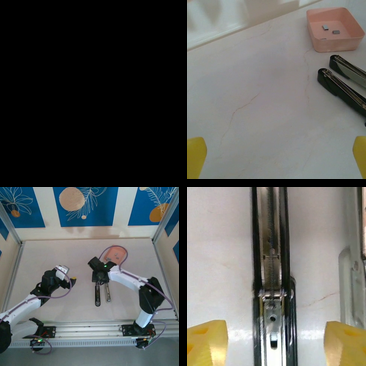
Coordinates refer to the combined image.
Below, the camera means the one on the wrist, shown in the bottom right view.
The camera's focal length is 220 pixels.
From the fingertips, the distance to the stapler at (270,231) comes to 6.2 cm.
